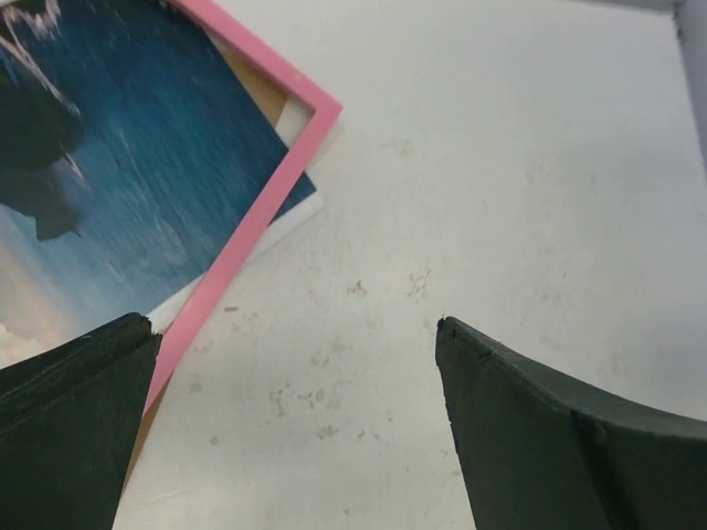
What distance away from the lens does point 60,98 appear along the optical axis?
36.5cm

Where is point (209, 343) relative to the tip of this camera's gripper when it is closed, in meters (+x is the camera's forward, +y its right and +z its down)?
(0.248, -0.103, 0.048)

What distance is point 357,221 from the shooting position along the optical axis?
475 mm

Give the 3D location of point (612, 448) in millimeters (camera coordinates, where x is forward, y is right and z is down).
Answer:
(65, 34, 24)

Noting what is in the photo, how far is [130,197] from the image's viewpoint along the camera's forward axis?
37.9 centimetres

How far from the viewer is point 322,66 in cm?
48.1

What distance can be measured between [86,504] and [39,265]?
30.8 centimetres

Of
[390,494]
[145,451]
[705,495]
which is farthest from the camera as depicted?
[390,494]

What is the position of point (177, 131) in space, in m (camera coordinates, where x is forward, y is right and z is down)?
(0.403, -0.153, -0.116)

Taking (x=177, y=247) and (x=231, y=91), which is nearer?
(x=177, y=247)

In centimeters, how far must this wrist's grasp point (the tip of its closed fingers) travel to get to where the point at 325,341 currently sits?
29.9

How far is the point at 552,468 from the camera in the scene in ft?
0.263

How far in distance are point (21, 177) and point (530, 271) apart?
512 millimetres

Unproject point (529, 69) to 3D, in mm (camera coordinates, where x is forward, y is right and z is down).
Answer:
(610, 215, -241)

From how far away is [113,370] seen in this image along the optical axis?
0.112m

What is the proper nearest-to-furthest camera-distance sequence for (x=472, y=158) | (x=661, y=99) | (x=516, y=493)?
(x=516, y=493) < (x=472, y=158) < (x=661, y=99)

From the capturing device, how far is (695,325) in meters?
0.678

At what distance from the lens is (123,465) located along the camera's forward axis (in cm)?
12.1

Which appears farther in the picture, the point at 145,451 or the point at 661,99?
the point at 661,99

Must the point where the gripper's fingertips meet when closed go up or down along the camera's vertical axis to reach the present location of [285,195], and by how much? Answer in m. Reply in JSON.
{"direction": "up", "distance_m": 0.079}

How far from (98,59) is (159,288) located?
200 millimetres

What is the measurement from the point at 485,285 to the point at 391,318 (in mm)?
123

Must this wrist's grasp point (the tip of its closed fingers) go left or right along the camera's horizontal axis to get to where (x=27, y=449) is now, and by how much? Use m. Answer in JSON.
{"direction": "left", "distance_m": 0.038}

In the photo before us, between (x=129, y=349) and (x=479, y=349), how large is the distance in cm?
9.0

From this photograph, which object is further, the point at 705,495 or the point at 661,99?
the point at 661,99

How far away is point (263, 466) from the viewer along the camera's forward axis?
40.1cm

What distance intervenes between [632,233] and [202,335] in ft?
1.831
